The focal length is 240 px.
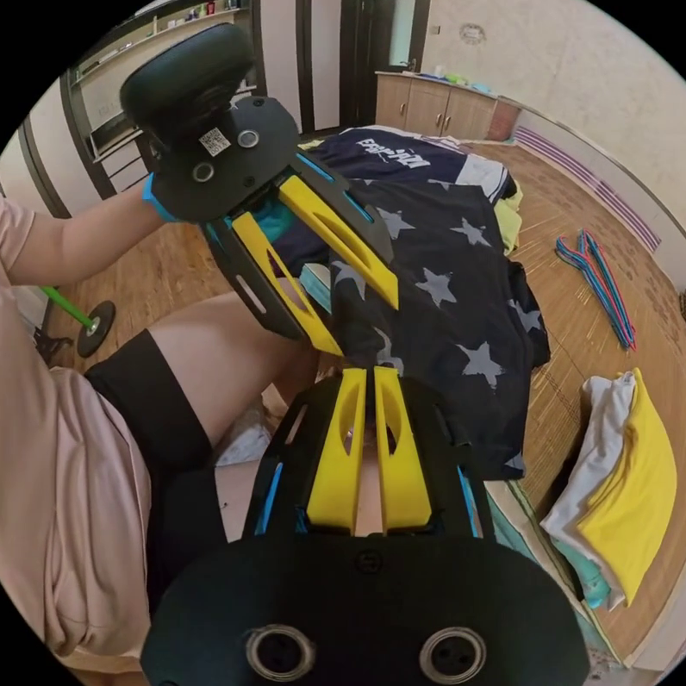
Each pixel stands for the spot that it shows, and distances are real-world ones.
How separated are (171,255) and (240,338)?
5.129 ft

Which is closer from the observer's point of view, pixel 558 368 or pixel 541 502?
pixel 541 502

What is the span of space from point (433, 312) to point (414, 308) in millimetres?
28

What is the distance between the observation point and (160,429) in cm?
23.1

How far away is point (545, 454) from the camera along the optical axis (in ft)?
0.815

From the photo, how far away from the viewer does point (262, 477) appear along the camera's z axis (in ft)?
0.215

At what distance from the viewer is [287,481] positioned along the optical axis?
0.211 ft

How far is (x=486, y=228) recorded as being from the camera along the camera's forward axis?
1.313 ft

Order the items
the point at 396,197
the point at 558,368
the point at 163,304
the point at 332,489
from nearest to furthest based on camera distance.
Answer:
the point at 332,489
the point at 558,368
the point at 396,197
the point at 163,304

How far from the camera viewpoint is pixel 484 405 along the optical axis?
25.0 cm

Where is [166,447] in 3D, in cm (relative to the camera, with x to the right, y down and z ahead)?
(-21.9, 11.9, 23.3)

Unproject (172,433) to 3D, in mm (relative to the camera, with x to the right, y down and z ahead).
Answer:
(-212, 103, 243)

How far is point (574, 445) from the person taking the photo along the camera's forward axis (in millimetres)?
248

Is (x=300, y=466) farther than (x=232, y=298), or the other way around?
(x=232, y=298)

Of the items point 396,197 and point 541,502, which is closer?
point 541,502

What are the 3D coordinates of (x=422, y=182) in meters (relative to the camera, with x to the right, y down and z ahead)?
(0.167, -0.364, 0.461)

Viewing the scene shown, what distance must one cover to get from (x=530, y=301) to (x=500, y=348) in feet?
0.552

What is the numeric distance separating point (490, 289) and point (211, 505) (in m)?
0.479

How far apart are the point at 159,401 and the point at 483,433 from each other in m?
0.393

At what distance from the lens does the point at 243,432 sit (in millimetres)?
347

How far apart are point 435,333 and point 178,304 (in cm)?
131.6

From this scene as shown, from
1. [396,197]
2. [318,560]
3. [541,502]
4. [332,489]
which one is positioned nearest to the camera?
[318,560]

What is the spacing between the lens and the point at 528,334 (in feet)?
1.067
